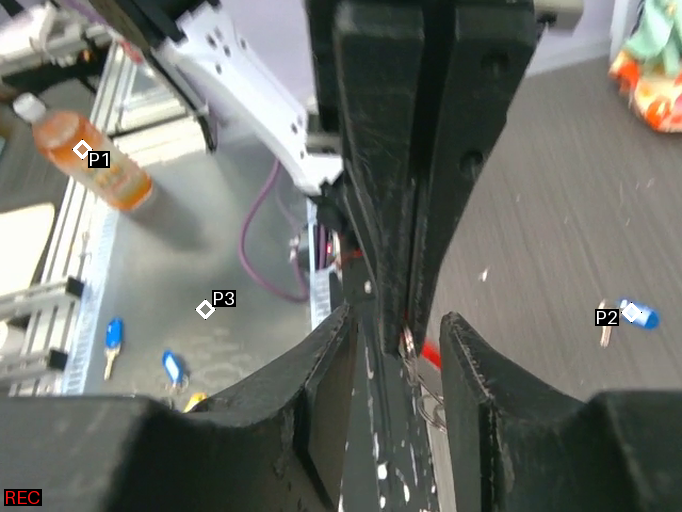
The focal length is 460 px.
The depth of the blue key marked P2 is 51 centimetres.
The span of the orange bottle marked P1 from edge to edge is 8 centimetres.
